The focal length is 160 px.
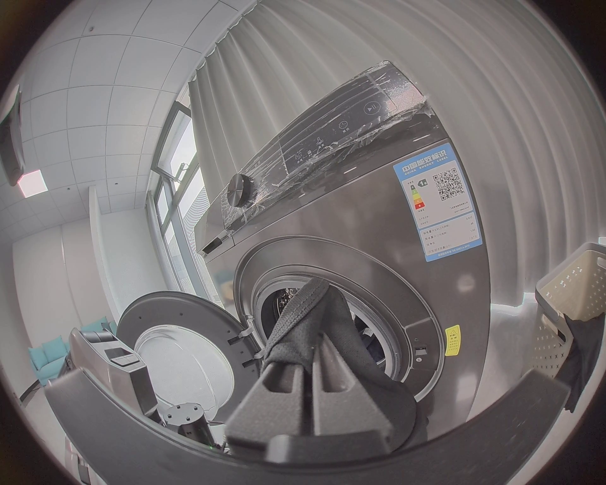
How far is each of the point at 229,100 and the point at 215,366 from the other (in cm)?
148.8

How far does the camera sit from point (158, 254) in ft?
9.261

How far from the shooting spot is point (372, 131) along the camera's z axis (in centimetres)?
13.9

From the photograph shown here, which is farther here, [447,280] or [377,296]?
[377,296]

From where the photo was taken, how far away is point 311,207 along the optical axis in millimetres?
210

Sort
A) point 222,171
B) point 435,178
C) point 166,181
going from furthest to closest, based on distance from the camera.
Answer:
point 166,181 → point 222,171 → point 435,178

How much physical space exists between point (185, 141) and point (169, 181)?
966 millimetres

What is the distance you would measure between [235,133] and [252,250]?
101.7 centimetres

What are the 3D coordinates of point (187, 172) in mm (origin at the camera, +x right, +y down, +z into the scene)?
(-1597, -956, 1854)

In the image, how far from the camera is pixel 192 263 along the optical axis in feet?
7.904

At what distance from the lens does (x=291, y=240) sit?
25.1 centimetres

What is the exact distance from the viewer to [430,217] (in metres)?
0.138

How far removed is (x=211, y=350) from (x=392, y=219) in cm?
48.6

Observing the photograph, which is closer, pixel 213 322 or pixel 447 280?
pixel 447 280

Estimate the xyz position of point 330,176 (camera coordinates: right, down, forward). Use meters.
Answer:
(0.032, -0.078, 0.185)

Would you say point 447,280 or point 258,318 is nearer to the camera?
point 447,280

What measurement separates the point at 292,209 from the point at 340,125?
0.407 ft

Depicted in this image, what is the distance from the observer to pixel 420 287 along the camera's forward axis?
0.519 ft

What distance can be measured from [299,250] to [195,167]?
218.4 cm

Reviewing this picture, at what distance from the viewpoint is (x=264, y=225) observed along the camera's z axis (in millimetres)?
264

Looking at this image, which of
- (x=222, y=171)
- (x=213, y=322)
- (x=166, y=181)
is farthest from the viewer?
(x=166, y=181)

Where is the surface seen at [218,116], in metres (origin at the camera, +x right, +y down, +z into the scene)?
(-0.656, -0.970, 0.980)

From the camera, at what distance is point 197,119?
113.8 cm
